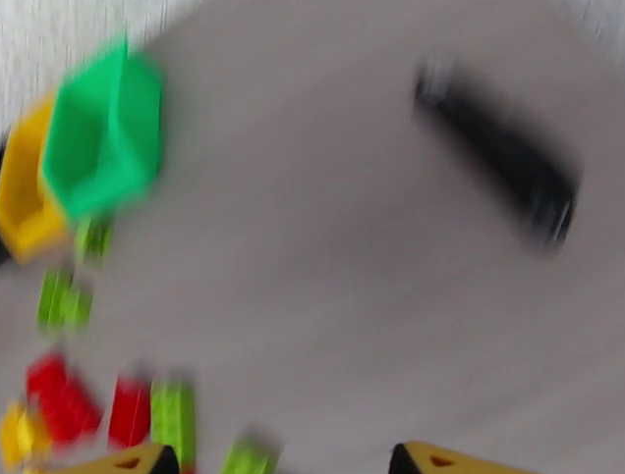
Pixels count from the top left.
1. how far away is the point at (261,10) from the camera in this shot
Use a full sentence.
In this image, the depth of the point at (261,10) is roughly 40cm.
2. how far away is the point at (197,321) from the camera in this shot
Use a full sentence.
In this image, the depth of the point at (197,321) is roughly 32cm.
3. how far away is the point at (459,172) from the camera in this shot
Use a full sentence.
In this image, the depth of the point at (459,172) is roughly 28cm.
